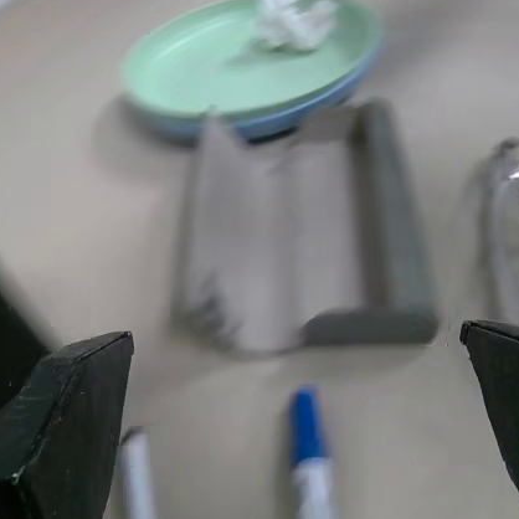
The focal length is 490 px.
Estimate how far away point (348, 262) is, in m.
0.23
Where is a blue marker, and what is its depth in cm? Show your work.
Pixel: (312, 457)
Opposite edges: (293, 479), (332, 475)
Span in pixels = √((332 − 293)² + (479 − 475)²) = 39 px
True span ≈ 1.4 cm
Depth = focal length × true span / span in pixels = 490 × 1.4 / 39 = 17.6 cm
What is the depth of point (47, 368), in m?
0.08
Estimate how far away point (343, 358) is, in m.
0.21
